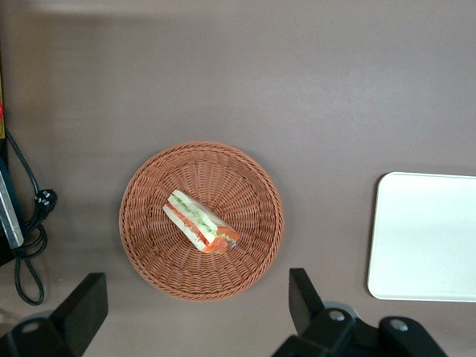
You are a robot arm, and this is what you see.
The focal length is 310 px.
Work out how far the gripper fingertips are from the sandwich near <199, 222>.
352 millimeters.

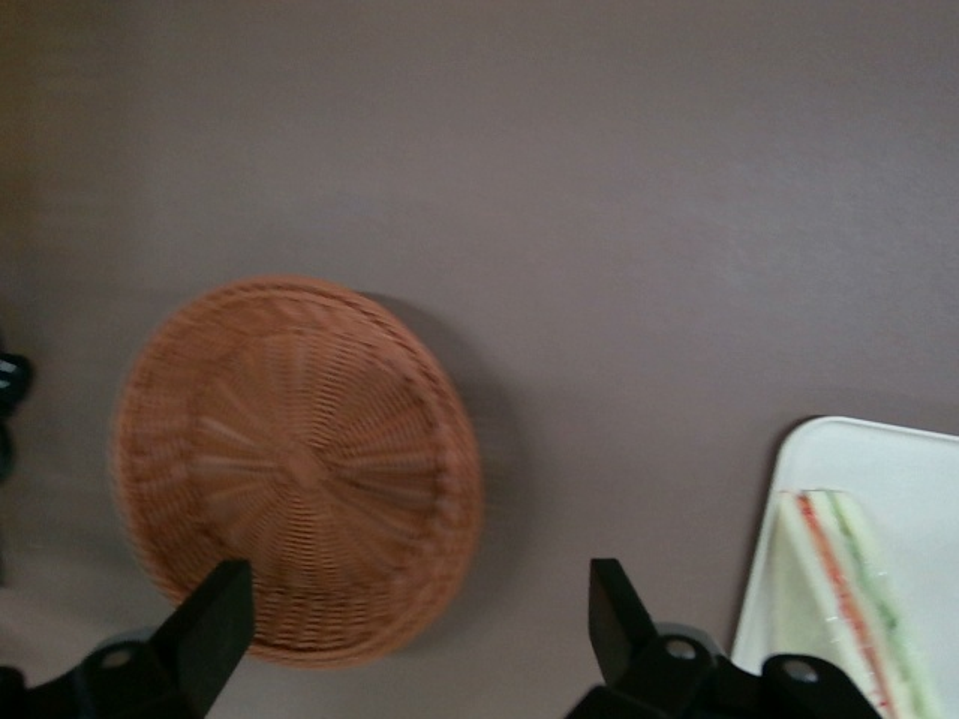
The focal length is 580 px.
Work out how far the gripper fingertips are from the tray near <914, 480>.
370 millimeters.

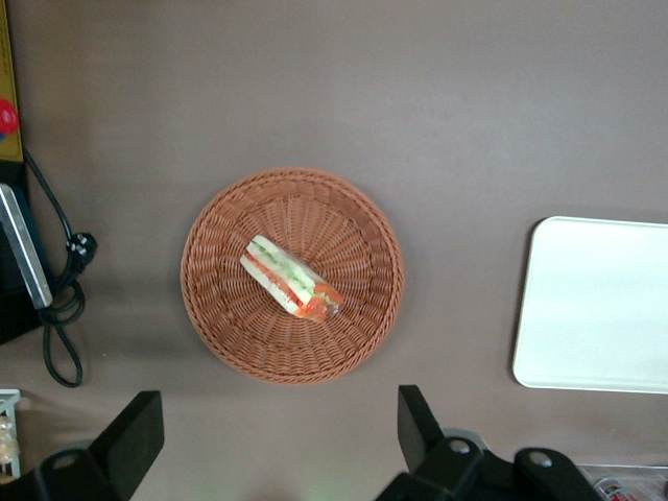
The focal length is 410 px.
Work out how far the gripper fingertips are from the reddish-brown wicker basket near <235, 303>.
437 millimeters.

